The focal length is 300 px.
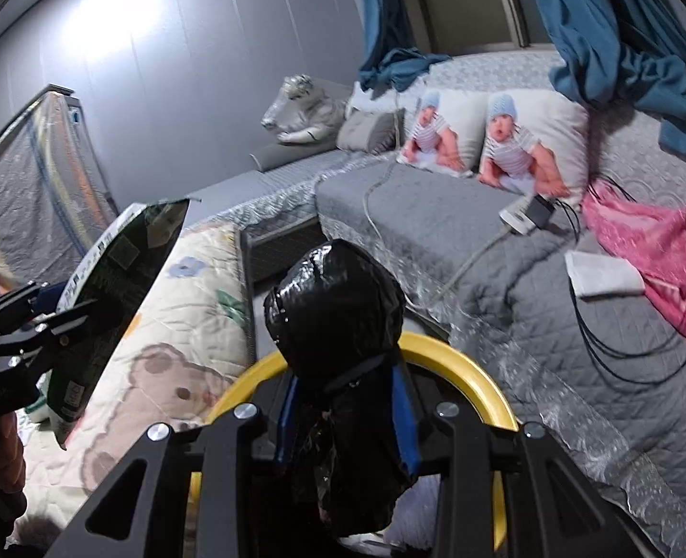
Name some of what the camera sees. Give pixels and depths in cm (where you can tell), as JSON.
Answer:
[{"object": "yellow-rimmed bin", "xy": [459, 364], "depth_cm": 23.5}, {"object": "white tissue", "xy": [603, 273]}, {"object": "crumpled black plastic bag", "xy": [339, 311], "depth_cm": 10.3}, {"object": "charger", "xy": [530, 213], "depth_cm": 55.5}]

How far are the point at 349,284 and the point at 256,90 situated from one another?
7.392ft

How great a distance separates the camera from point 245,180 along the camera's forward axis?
1.731 m

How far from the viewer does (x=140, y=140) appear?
5.132 ft

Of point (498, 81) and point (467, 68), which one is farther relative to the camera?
point (467, 68)

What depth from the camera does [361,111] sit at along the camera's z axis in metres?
1.698

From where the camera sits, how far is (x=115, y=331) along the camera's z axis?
0.397 ft

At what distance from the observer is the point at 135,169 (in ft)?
5.380

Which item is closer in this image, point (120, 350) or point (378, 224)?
point (120, 350)

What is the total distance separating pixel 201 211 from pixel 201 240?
930 millimetres

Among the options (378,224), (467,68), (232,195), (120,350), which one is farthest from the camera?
(232,195)

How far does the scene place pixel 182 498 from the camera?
52mm

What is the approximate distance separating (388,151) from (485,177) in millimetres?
738

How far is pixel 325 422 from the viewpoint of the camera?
10.3cm

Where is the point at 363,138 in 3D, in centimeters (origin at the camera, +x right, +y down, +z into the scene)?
(11.2, -79.7, 152.8)

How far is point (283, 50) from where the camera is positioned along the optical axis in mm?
1687

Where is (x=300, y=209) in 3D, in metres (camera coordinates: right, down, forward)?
(-0.189, -0.312, 1.288)

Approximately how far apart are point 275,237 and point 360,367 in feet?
4.142
